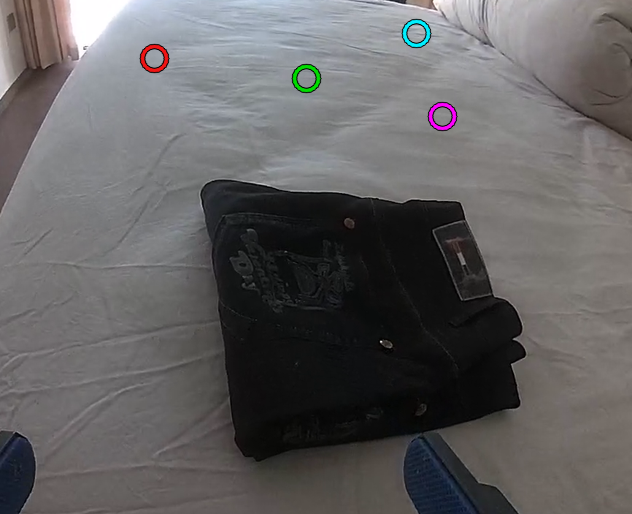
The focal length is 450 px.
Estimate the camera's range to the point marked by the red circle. About 75.0 centimetres.
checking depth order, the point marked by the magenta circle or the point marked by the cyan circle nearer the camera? That would be the point marked by the magenta circle.
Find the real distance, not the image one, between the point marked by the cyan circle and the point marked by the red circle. ~79.6 centimetres
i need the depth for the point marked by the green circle It's about 76.0 centimetres away.
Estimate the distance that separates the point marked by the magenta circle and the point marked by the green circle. Around 24.5 centimetres.
